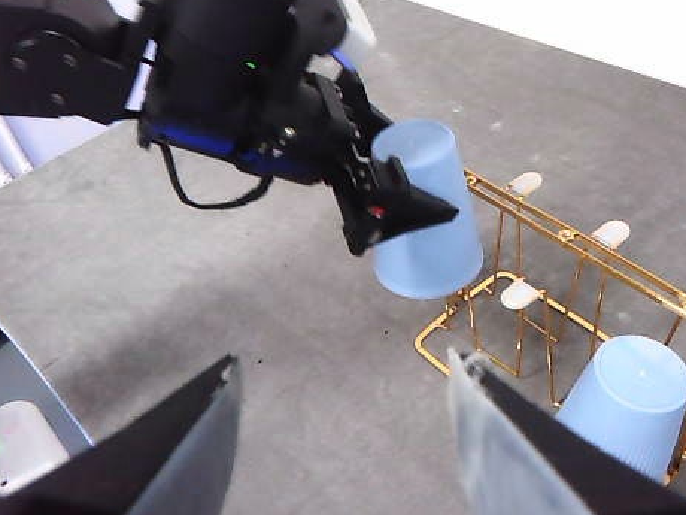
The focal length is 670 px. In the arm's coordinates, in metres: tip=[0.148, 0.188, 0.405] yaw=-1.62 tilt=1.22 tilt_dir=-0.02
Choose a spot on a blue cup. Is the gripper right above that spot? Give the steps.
Blue cup: pixel (624, 406)
Spot straight below the gripper: below the image
Gap right in the image ≈ 0.138 m
Gap up in the image ≈ 0.148 m
Image right, in the arm's axes = (cos(yaw), sin(yaw)) = (cos(-1.62), sin(-1.62)) = (-0.049, -0.999)
Image up, in the arm's axes = (-sin(yaw), cos(yaw)) = (0.999, -0.049)
Move = gap right * image right + gap up * image up = 0.138 * (-0.049, -0.999) + 0.148 * (0.999, -0.049) = (0.141, -0.145) m
Goal = tip + move = (0.148, 0.188) + (0.141, -0.145) = (0.289, 0.043) m
Length of the move = sqrt(0.141^2 + (-0.145)^2) = 0.202 m
Lined up (within 0.02 m)? 0.202 >= 0.02, so no
